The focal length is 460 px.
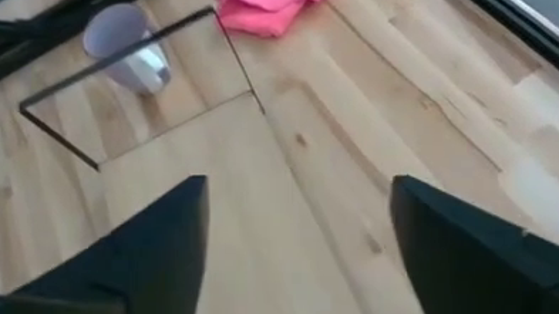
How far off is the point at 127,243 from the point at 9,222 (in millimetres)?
607

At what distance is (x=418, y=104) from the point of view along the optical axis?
1.728 feet

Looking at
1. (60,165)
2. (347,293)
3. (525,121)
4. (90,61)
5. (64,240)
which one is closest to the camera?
(347,293)

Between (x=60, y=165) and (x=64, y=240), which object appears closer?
(x=64, y=240)

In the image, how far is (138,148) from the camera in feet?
1.73

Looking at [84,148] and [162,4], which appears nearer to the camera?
[84,148]

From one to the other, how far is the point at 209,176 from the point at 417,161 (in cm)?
22.2

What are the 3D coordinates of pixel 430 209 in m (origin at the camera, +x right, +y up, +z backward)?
(0.029, -0.010, -0.092)

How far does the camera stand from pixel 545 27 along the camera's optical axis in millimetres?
517

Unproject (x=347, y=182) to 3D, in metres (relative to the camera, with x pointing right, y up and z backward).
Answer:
(0.073, -0.027, -0.507)

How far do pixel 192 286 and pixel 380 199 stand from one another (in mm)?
419

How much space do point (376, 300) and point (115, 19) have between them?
44.3 cm

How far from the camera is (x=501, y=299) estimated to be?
0.07 metres

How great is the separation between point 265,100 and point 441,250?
19.59 inches

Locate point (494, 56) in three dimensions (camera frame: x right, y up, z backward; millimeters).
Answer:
(248, 117, -530)

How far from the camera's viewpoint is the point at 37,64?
2.280 ft

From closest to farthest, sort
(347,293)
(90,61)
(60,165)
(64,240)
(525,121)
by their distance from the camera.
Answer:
1. (347,293)
2. (525,121)
3. (64,240)
4. (60,165)
5. (90,61)

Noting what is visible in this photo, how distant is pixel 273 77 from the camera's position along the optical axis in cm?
58.7

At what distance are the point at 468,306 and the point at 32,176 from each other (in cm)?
63.7

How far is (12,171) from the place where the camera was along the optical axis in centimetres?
61.7

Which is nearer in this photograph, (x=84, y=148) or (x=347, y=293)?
(x=347, y=293)

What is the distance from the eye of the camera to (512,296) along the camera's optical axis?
0.07m

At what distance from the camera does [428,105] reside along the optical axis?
0.52 meters
